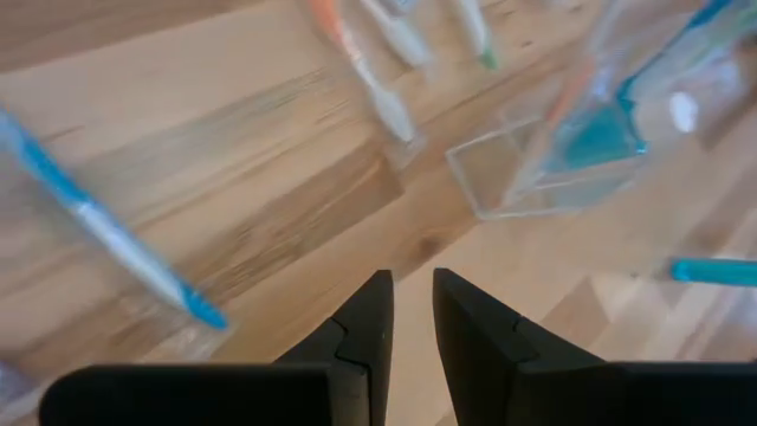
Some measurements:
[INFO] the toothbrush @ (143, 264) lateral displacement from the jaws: 4.7 inches left
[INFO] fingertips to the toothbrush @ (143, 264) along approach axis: 2.4 inches
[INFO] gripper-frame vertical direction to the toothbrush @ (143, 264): down
